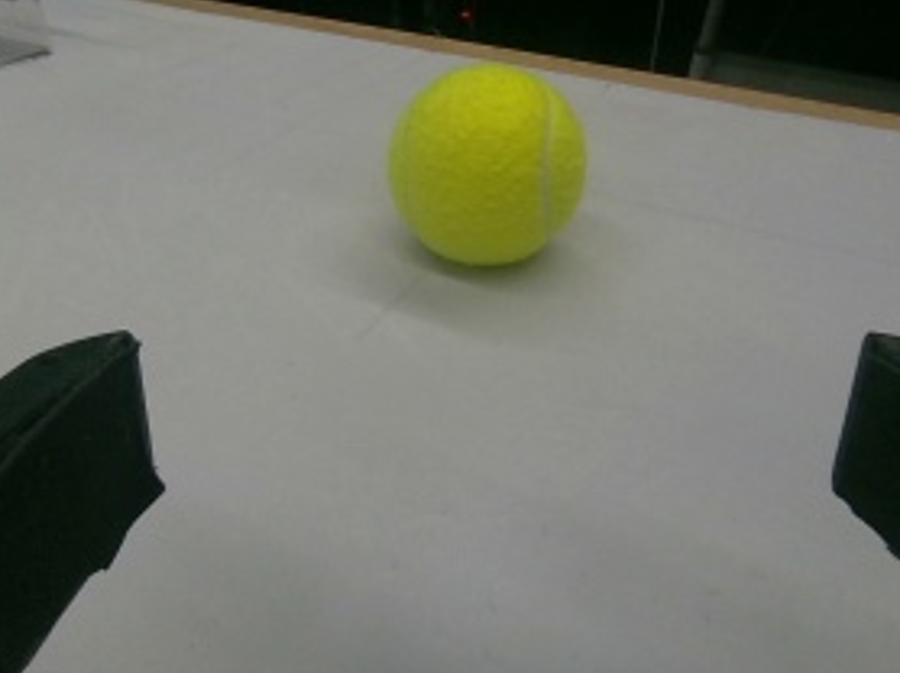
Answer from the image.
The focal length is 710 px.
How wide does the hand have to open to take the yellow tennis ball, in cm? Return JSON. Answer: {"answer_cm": 6.3}
